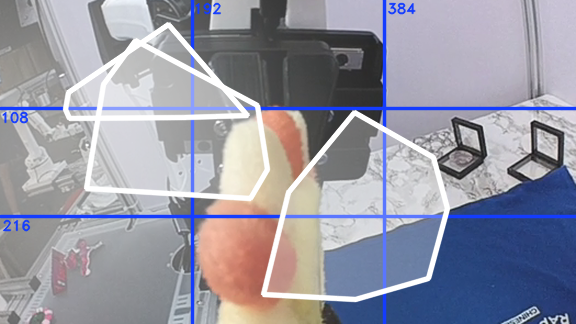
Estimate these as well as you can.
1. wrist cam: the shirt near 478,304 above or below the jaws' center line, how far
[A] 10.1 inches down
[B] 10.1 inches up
A
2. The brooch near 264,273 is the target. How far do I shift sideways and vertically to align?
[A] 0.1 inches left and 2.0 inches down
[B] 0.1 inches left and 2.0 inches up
B
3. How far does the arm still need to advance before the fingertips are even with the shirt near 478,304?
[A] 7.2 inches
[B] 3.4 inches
A
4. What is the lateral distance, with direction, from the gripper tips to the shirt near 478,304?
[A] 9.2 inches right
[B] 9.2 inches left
A
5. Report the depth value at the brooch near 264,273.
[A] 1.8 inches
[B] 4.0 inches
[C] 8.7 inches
A
